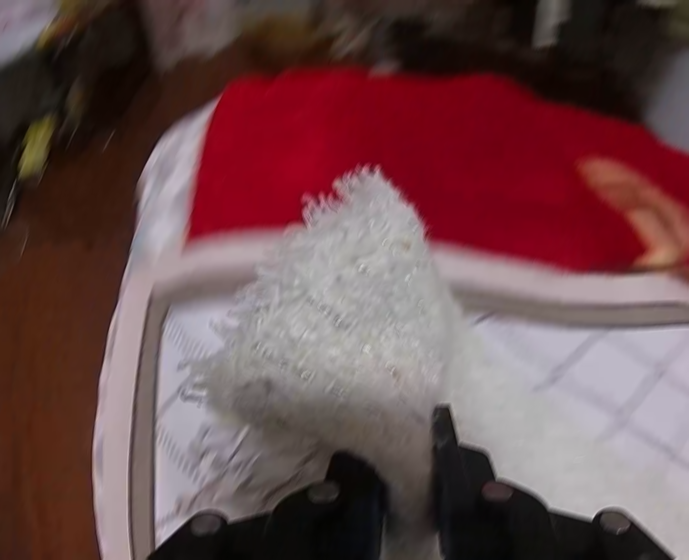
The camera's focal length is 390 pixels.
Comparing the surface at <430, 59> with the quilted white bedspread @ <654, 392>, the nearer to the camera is the quilted white bedspread @ <654, 392>.
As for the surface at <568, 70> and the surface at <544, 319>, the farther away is the surface at <568, 70>.
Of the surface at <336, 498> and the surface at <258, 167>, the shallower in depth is the surface at <336, 498>.
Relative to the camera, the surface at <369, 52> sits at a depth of 116.0 cm.
